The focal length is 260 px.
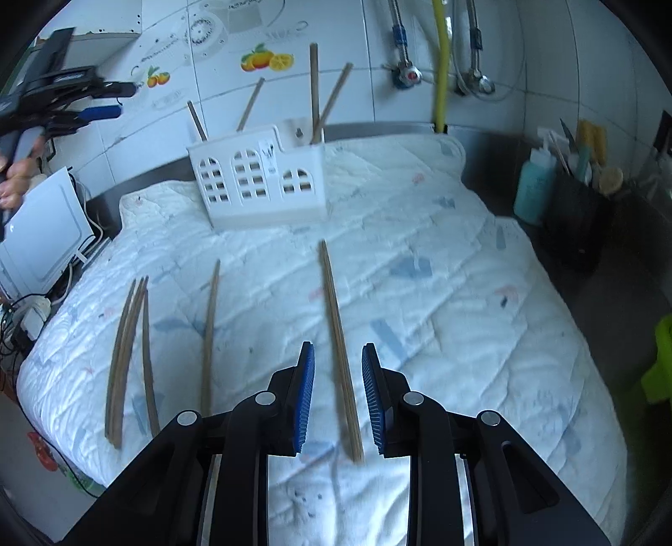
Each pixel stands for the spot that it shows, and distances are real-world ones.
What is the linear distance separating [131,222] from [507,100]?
88.8 centimetres

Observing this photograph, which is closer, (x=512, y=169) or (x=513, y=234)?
(x=513, y=234)

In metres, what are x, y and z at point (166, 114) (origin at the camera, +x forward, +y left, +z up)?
(0.366, 0.356, 0.361)

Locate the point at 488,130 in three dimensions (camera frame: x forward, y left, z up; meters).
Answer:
(0.367, -0.294, 0.298)

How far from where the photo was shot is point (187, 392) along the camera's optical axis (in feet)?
0.555

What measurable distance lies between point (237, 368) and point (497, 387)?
7.67 inches

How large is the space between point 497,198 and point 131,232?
0.768 m

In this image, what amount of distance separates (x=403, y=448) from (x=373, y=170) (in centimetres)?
44.7

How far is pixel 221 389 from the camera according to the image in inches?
6.72

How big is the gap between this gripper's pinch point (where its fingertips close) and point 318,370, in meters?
0.057

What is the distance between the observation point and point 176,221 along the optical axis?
431 mm

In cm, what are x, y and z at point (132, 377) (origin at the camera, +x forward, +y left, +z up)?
(17.9, 19.4, -8.8)

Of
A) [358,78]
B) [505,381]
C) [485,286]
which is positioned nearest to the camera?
[505,381]

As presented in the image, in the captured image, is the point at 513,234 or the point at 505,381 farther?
the point at 513,234

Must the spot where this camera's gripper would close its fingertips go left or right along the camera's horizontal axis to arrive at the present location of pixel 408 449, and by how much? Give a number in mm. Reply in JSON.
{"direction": "right", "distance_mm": 21}

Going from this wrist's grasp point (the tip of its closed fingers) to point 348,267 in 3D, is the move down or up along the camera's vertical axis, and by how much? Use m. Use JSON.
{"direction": "up", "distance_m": 0.055}

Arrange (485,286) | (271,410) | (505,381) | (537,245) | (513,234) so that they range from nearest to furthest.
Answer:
1. (271,410)
2. (505,381)
3. (485,286)
4. (513,234)
5. (537,245)

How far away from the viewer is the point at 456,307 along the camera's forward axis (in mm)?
205

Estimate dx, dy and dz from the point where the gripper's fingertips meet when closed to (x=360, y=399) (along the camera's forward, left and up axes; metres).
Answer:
(0.029, -0.016, -0.039)

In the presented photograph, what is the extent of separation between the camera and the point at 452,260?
252 mm

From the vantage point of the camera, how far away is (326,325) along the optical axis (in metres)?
0.210

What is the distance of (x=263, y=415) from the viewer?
0.215 feet

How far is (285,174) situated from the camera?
305mm

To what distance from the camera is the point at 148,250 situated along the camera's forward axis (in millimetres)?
359

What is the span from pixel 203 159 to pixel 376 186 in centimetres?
28.6

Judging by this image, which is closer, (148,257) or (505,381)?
(505,381)

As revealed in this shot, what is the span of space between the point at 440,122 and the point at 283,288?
0.402 meters
